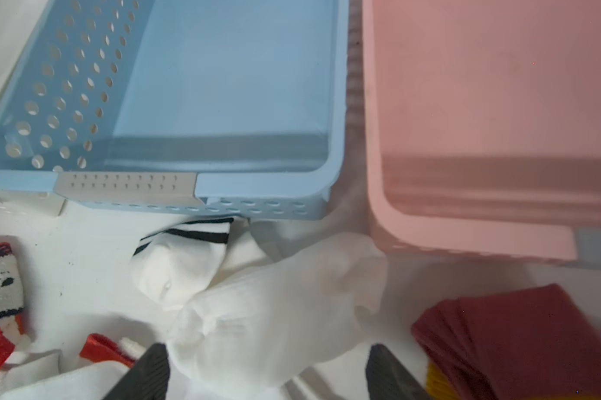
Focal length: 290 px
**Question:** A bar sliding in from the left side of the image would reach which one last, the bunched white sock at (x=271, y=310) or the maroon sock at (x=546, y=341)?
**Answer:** the maroon sock

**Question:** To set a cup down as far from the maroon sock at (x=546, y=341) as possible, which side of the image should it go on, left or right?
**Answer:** left

